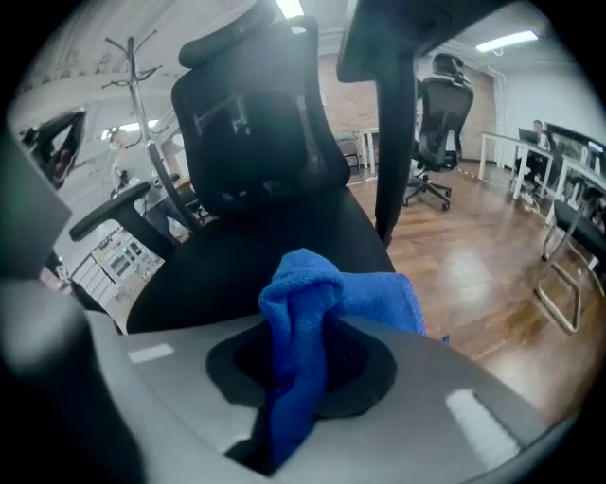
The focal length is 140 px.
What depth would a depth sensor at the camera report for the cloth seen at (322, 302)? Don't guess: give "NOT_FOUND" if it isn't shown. 8.6 centimetres.
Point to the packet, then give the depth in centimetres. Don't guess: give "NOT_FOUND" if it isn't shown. NOT_FOUND
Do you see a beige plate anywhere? Nope.
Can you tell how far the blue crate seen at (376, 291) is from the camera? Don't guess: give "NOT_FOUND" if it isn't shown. NOT_FOUND
